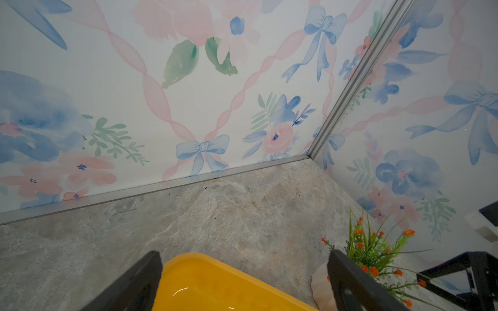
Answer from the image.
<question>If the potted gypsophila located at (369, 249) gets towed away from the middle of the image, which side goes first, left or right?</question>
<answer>right</answer>
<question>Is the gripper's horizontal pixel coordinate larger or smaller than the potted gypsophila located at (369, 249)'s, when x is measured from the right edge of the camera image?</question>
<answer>larger</answer>
